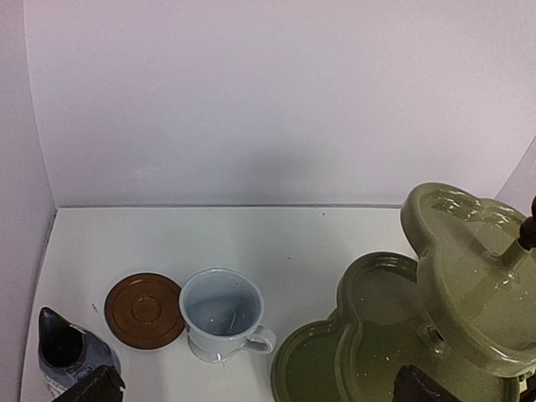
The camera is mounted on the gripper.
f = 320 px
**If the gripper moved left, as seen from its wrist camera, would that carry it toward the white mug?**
yes

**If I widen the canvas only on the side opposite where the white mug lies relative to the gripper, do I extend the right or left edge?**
right

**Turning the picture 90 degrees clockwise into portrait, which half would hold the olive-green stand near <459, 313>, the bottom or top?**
bottom

